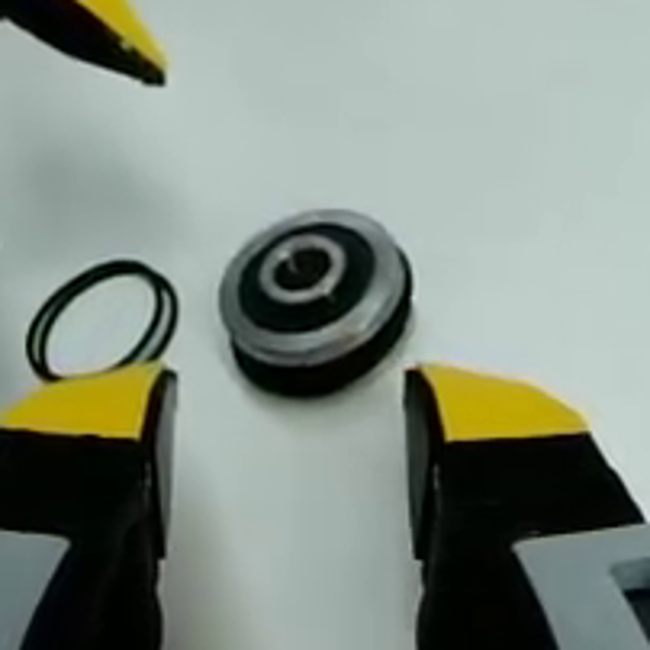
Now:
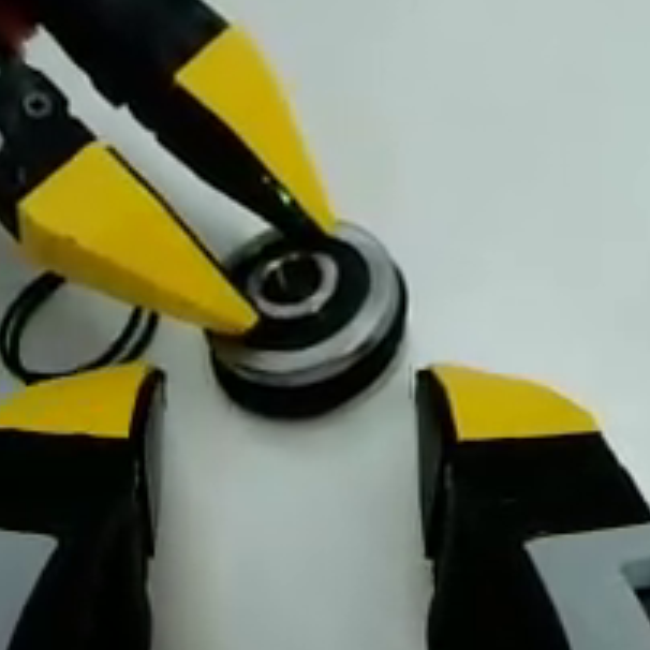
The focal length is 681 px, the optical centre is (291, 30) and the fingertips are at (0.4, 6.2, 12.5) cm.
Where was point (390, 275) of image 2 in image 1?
[395, 258]
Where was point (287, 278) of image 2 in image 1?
[298, 266]
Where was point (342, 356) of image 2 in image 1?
[353, 335]
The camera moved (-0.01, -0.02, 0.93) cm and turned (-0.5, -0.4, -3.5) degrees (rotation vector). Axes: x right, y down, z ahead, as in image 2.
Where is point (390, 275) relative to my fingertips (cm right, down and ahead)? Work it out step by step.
Match in image 1: (395, 258)
Lens distortion: significant, but it mostly cancels in the depth
Corrected for the turn = (395, 258) rotated by (0.5, 0.4, 3.5) degrees = (386, 258)
Disparity in y = 258 − 275 = -17 px
Pixels from centre = 258 − 30 = 228 px
Depth = (focal length × move down − pixels from centre × move ahead) ÷ disparity = (681 × (-0.02) − 228 × 0.93) ÷ (-17) = (-13.62 − 212.04) ÷ (-17) = -225.66 ÷ (-17) = 13.3 cm
Right of the camera ≈ 2.1 cm
Down from the camera ≈ 5.1 cm
Offset = (right, down, depth) − fingertips = (2.1, 5.1, 13.3) − (0.4, 6.2, 12.5) = (1.7, -1.1, 0.8) cm
Between the fingers? maybe
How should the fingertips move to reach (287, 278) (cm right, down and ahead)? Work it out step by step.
Match in image 1: (298, 266)
Lens distortion: small
Corrected for the turn = (298, 266) rotated by (0.5, 0.4, 3.5) degrees = (289, 260)
Disparity in y = 260 − 278 = -18 px
Pixels from centre = 260 − 30 = 230 px
Depth = (focal length × move down − pixels from centre × move ahead) ÷ disparity = (681 × (-0.02) − 230 × 0.93) ÷ (-18) = (-13.62 − 213.9) ÷ (-18) = -227.52 ÷ (-18) = 12.6 cm
Right of the camera ≈ -0.1 cm
Down from the camera ≈ 4.9 cm
Offset = (right, down, depth) − fingertips = (-0.1, 4.9, 12.6) − (0.4, 6.2, 12.5) = (-0.5, -1.3, 0.1) cm
Between the fingers? maybe
